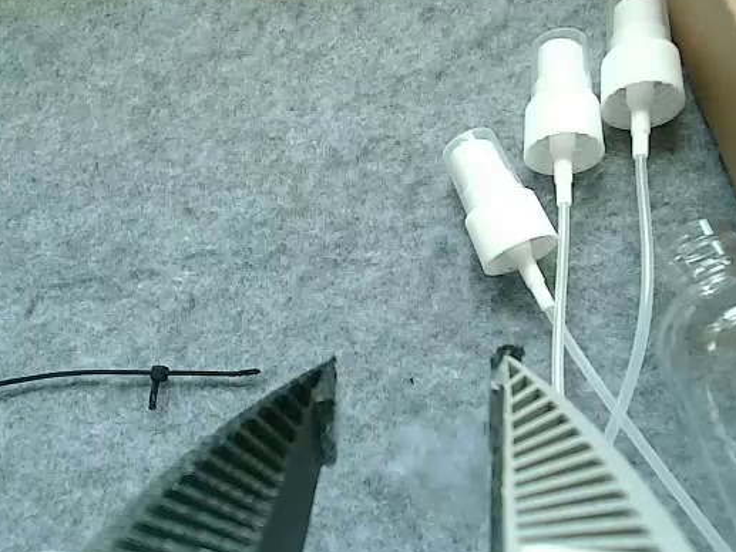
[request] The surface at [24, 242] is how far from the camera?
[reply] 241 millimetres or so.
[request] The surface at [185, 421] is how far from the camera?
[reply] 203 millimetres or so.
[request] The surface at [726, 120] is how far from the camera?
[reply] 182 millimetres or so.
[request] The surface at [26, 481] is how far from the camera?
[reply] 208 millimetres or so.
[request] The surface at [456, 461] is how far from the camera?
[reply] 181 millimetres or so.
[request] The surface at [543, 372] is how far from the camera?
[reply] 185 millimetres or so.
